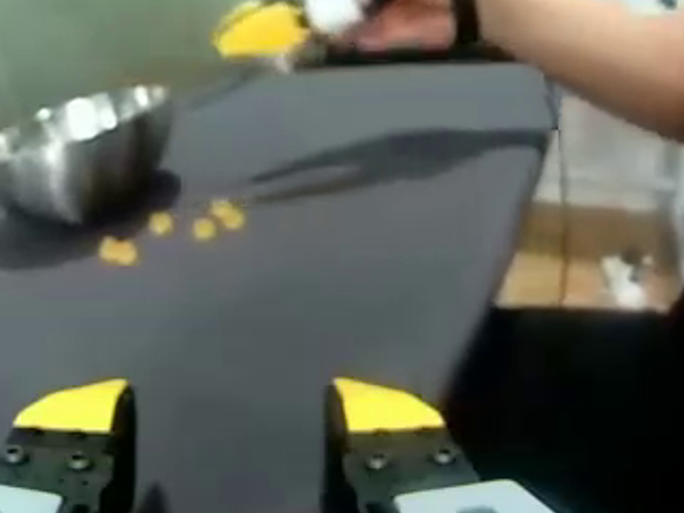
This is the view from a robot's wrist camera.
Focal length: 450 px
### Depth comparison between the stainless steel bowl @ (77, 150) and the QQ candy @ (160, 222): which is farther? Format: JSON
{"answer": "QQ candy"}

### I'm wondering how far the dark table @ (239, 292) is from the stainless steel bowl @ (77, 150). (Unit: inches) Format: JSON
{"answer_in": 6.0}

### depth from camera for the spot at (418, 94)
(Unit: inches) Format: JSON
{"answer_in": 21.5}

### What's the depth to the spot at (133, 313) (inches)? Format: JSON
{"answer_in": 9.2}

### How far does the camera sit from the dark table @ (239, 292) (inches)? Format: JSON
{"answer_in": 9.8}

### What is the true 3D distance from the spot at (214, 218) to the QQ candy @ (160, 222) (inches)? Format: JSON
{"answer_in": 1.7}

